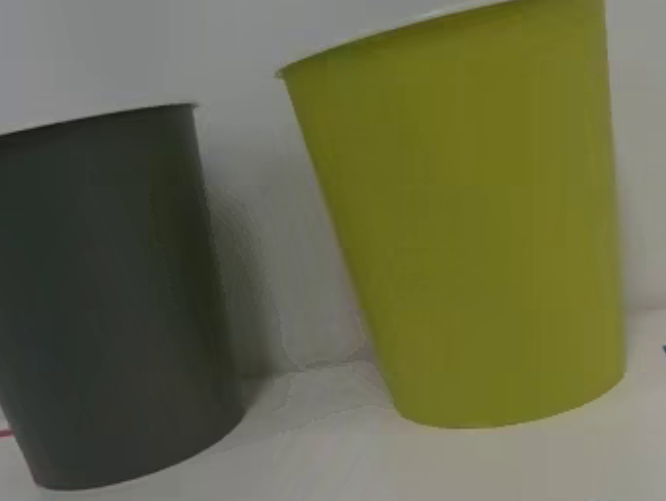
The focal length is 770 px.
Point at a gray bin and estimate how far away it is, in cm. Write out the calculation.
Position in the image: (94, 301)
Edges: (41, 128), (112, 484)
Apparent size = √((112 − 41)² + (484 − 128)²) = 363 px
Real size ≈ 23.0 cm
Depth = focal length × real size / apparent size = 770 × 23.0 / 363 = 48.8 cm
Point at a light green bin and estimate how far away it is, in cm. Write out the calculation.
Position in the image: (472, 215)
Edges: (438, 16), (528, 421)
Apparent size = √((528 − 438)² + (421 − 16)²) = 415 px
Real size ≈ 23.4 cm
Depth = focal length × real size / apparent size = 770 × 23.4 / 415 = 43.4 cm
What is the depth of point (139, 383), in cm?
49.4
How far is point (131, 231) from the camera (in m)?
0.47
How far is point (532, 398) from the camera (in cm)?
45.3
